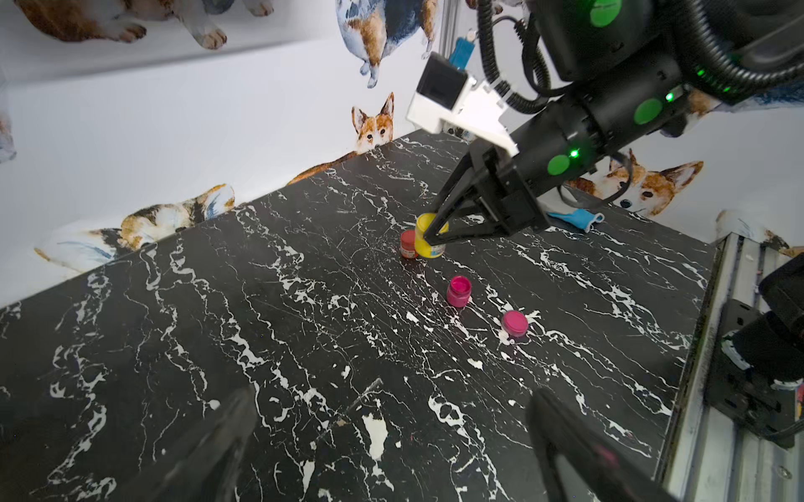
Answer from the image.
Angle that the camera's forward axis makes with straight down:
45°
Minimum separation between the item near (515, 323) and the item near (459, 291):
5.2 cm
